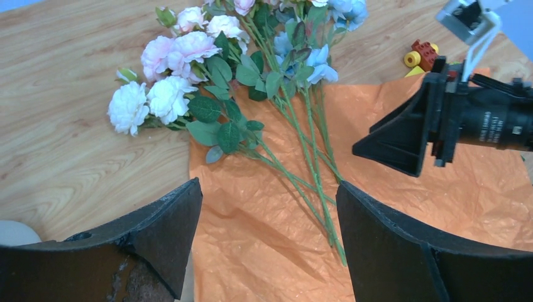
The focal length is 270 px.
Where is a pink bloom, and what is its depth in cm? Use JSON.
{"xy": [154, 55], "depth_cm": 38.6}
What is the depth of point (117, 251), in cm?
6.6
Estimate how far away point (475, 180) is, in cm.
43.8
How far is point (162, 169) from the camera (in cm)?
39.0
